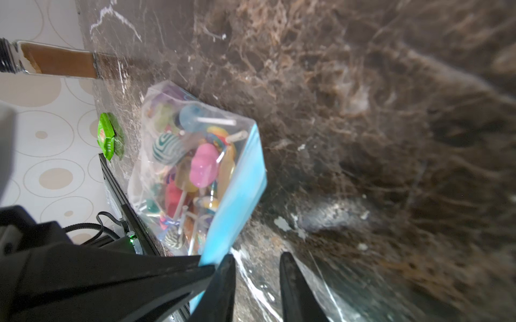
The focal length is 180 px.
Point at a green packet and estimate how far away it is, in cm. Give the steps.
Location: (106, 132)
Opposite edges: (105, 157), (106, 113)
Size in pixels = sqrt((106 - 105)^2 + (157 - 113)^2) = 44 px
True size: about 8.0 cm
Depth = focal length * true size / size in pixels = 180 * 8.0 / 44 = 32.7 cm
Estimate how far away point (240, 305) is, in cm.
15.4
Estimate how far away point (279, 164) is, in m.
0.10
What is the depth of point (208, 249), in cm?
10.4
